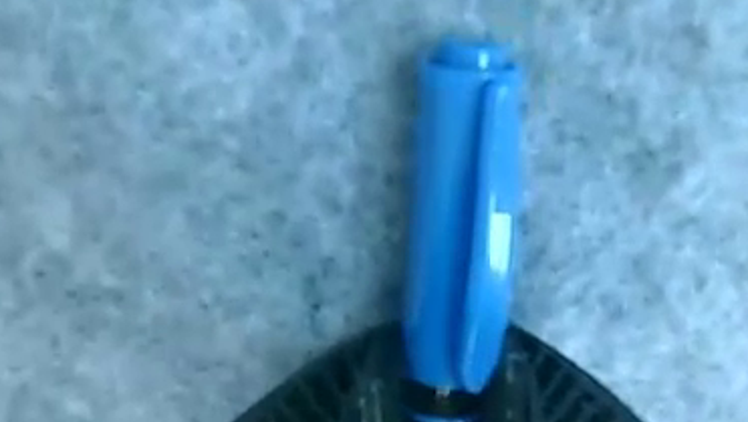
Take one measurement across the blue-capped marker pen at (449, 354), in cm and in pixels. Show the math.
True size: about 1.2 cm
Edge pixels: (405, 352), (498, 358)
Size in the image = sqrt((498 - 405)^2 + (358 - 352)^2) = 93 px
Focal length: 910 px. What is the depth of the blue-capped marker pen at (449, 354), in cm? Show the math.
Depth = focal length * true size / size in the image = 910 * 1.2 / 93 = 11.7 cm
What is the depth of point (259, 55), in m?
0.12
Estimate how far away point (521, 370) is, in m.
0.12
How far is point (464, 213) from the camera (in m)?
0.11
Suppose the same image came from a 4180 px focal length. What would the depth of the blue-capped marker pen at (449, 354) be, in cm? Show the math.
Depth = focal length * true size / size in the image = 4180 * 1.2 / 93 = 53.9 cm
